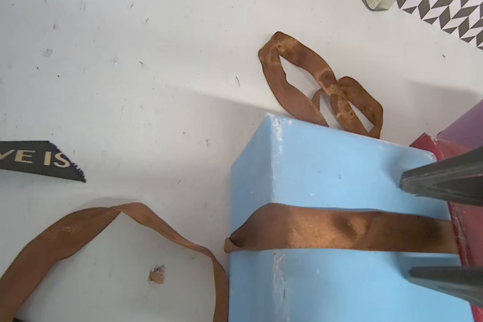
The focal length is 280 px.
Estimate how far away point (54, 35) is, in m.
0.21
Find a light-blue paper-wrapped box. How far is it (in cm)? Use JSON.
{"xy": [318, 304], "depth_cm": 12.8}
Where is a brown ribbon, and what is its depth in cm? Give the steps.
Pixel: (345, 90)
Opposite edges: (258, 52), (379, 136)
Size in the image = sqrt((379 - 258)^2 + (136 - 52)^2) = 147 px
Physical size ≈ 15.5 cm
Distance from the camera = focal length * physical size / size in the image = 280 * 15.5 / 147 = 29.5 cm
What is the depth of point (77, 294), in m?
0.16
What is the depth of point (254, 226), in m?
0.14
